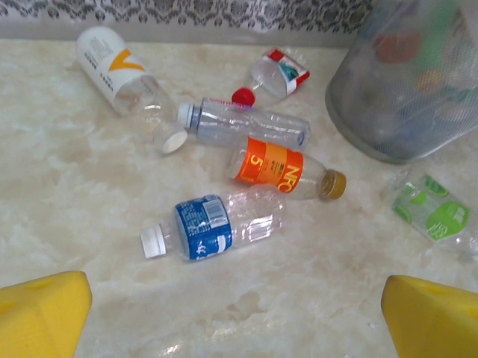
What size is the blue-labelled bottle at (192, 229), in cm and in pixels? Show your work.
Physical size ≈ 15.7 cm
Endpoints: (141, 244), (284, 205)
Apparent size = √((284 - 141)² + (244 - 205)²) = 148 px
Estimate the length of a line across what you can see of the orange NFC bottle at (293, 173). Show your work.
Physical size ≈ 15.7 cm
Endpoints: (232, 154), (344, 189)
Apparent size = √((344 - 232)² + (189 - 154)²) = 117 px
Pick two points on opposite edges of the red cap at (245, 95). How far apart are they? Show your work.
Physical size ≈ 3.1 cm
Endpoints: (234, 93), (255, 98)
Apparent size = √((255 - 234)² + (98 - 93)²) = 22 px
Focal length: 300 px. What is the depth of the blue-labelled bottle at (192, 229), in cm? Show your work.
Distance from the camera = focal length × physical size / apparent size = 300 × 15.7 / 148 = 31.8 cm
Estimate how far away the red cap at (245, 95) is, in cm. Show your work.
Distance from the camera = focal length × physical size / apparent size = 300 × 3.1 / 22 = 42.3 cm
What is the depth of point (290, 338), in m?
0.322
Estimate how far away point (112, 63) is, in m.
0.356
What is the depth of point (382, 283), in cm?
38.0
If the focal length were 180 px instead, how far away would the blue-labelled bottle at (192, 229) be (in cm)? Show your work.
Distance from the camera = focal length × physical size / apparent size = 180 × 15.7 / 148 = 19.1 cm
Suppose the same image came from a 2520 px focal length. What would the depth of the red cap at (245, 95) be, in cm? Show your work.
Distance from the camera = focal length × physical size / apparent size = 2520 × 3.1 / 22 = 355.1 cm
